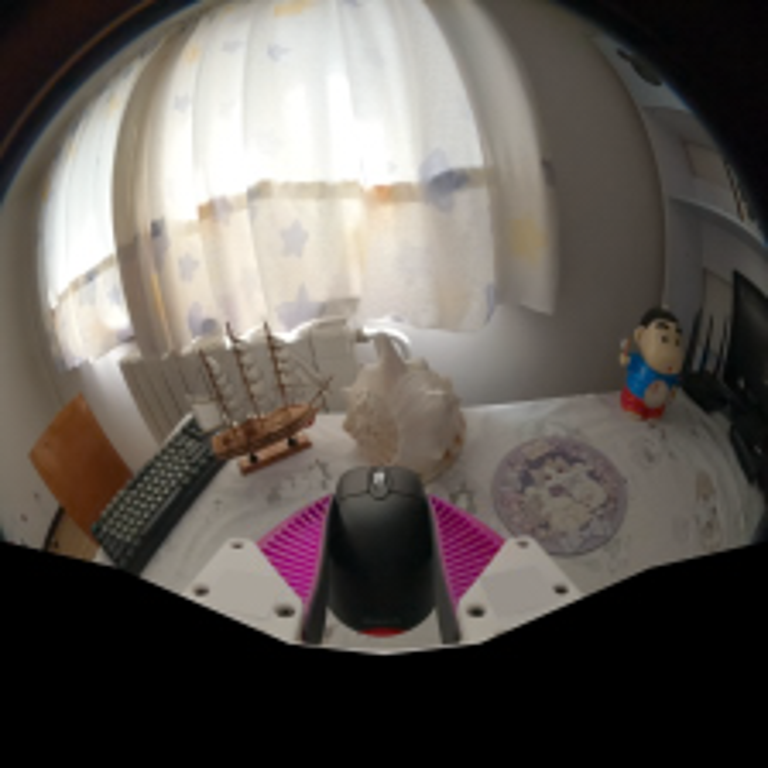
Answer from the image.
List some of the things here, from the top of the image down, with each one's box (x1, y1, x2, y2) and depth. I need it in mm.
white radiator: [120, 319, 411, 442]; 763 mm
wooden model sailing ship: [199, 322, 329, 473]; 425 mm
white conch seashell: [343, 336, 466, 483]; 387 mm
round purple placemat: [490, 435, 627, 555]; 342 mm

